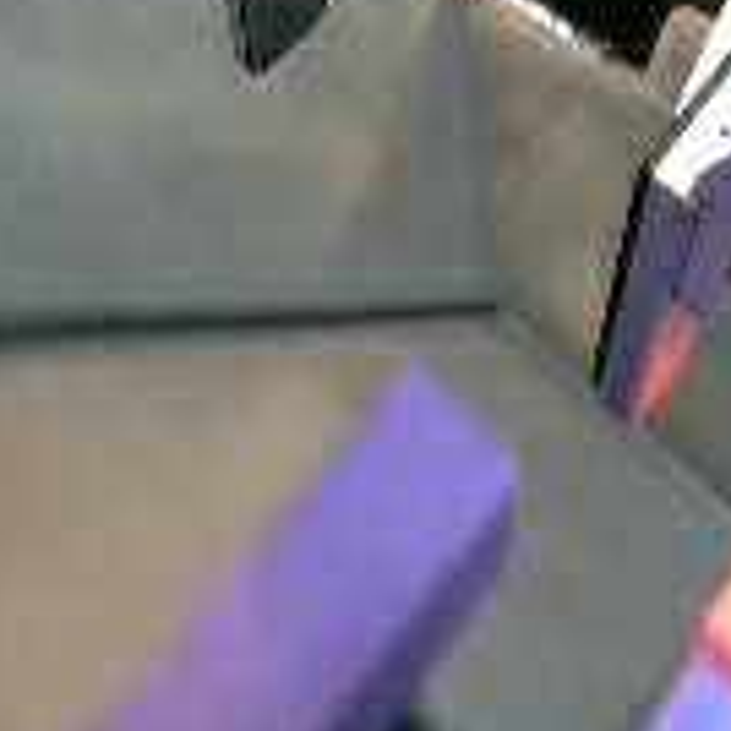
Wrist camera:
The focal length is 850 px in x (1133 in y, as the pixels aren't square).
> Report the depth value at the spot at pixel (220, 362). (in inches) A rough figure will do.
14 inches
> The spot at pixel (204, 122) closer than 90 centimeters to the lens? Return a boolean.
true
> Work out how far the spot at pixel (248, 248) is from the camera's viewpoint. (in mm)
404 millimeters
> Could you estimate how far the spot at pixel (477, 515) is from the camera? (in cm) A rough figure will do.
16 centimeters
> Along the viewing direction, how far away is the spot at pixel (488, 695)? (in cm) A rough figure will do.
28 centimeters
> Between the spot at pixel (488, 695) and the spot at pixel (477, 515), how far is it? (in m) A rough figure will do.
0.14 meters
